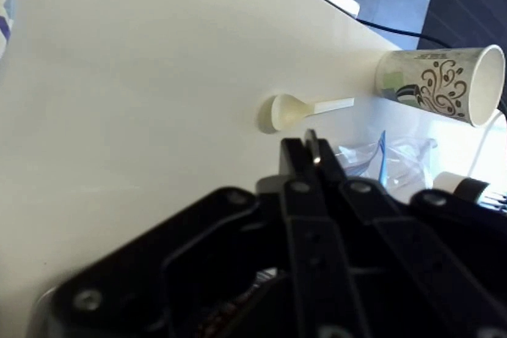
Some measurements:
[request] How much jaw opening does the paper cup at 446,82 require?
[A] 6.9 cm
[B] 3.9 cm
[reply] [A]
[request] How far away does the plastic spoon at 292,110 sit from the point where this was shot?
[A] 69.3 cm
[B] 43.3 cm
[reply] [B]
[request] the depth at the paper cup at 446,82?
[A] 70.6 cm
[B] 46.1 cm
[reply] [B]
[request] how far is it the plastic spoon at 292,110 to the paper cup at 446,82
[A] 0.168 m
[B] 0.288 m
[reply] [A]
